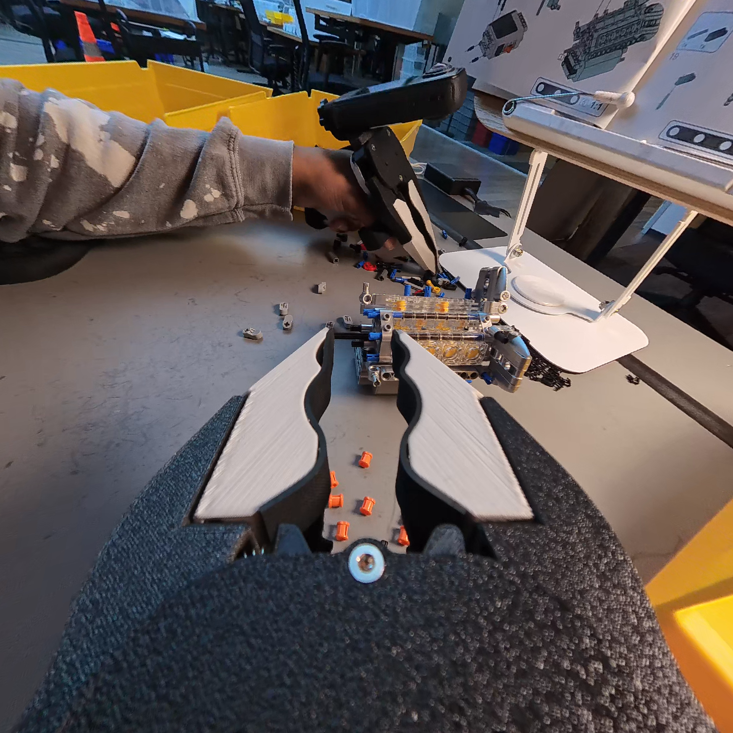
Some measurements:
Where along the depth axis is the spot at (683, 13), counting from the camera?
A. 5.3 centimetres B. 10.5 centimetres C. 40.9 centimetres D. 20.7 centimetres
D
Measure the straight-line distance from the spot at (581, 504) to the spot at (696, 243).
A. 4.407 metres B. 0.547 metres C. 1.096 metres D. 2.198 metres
D
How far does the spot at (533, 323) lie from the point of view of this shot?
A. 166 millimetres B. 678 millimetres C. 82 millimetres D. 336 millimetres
D
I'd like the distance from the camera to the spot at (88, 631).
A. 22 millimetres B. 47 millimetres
B
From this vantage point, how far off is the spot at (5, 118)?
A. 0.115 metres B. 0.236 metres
B
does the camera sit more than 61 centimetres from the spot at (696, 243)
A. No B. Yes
B
